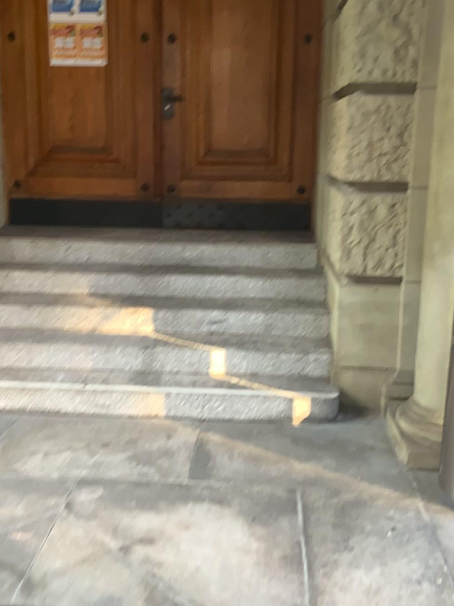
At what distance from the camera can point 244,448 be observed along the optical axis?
3622 mm

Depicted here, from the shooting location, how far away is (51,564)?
105 inches

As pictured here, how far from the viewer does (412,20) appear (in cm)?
360

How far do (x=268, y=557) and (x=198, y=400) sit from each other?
1.42 meters

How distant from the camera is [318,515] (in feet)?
10.00

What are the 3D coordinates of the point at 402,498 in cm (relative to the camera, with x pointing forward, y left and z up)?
(320, -74, -83)

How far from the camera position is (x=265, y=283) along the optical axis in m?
4.75

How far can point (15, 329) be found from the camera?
4466mm

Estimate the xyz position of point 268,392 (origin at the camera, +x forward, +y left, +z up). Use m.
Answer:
(4.13, -0.23, -0.49)

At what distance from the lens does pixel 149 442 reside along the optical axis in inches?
145

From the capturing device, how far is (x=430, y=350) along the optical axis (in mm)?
3575

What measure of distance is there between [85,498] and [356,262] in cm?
198

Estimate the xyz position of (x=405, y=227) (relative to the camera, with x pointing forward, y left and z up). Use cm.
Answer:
(378, -91, 38)

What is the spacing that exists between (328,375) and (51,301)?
179cm

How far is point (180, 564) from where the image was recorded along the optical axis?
2688 millimetres
